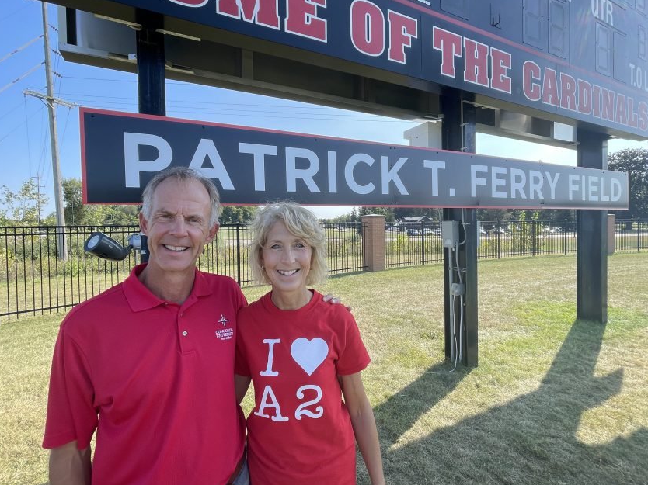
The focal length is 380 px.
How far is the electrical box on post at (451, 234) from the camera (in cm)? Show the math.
Edge pixels: (449, 220), (450, 248)
Physical size ≈ 34.3 cm
Size in the image = √((450 − 449)² + (248 − 220)²) = 28 px
Distance = focal length × physical size / size in the image = 380 × 34.3 / 28 = 465.5 cm
